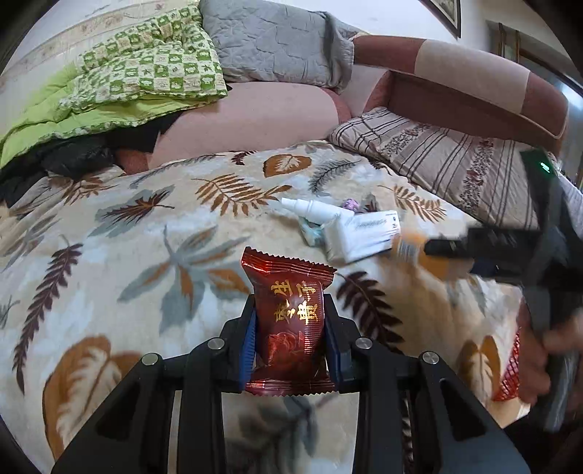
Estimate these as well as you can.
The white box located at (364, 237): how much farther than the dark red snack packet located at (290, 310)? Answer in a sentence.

The distance from the camera to the white box located at (364, 237) minus the distance to the dark red snack packet located at (290, 310) comes out to 0.172 m.

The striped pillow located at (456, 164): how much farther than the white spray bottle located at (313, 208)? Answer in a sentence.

The distance from the camera to the striped pillow located at (456, 164) minus the distance to the white spray bottle located at (313, 208) comes out to 0.178 m.

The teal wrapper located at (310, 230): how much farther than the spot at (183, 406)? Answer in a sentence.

The distance from the camera to the teal wrapper located at (310, 230) minus the distance to the spot at (183, 406) comes out to 0.244 m.

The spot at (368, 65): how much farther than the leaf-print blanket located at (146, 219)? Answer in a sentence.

The distance from the camera to the spot at (368, 65) minus the distance to the leaf-print blanket located at (146, 219) comes out to 0.418 m.

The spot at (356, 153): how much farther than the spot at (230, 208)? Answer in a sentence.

The distance from the camera to the spot at (356, 153) minus the distance to the spot at (230, 208) comes out to 0.295 m.

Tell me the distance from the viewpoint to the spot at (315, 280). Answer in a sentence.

The spot at (315, 280) has a depth from the camera of 0.108 m.

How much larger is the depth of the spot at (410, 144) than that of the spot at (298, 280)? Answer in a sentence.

The spot at (410, 144) is farther from the camera than the spot at (298, 280) by 0.457 m.

